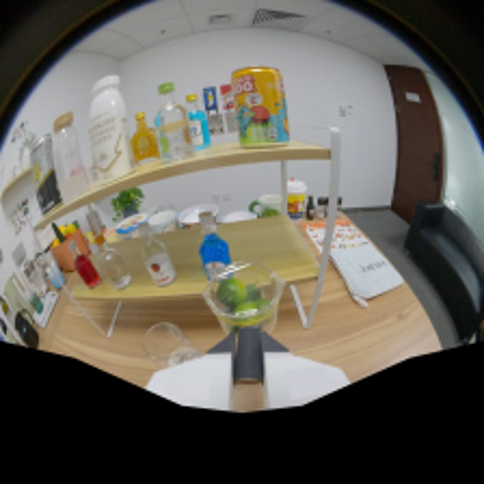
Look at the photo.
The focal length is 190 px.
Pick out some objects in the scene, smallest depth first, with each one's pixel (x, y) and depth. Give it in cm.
- yellow beverage can: [258, 91]; 13.2 cm
- clear glass bottle: [171, 119]; 14.8 cm
- clear glass bottle: [154, 253]; 23.7 cm
- blue liquid bottle: [214, 256]; 23.8 cm
- blue liquid bottle: [199, 132]; 24.0 cm
- clear glass bottle: [113, 264]; 24.2 cm
- yellow liquid bottle: [143, 143]; 24.4 cm
- red liquid bottle: [83, 264]; 24.5 cm
- clear drinking glass: [165, 342]; 25.5 cm
- wooden two-tier shelf: [275, 243]; 33.0 cm

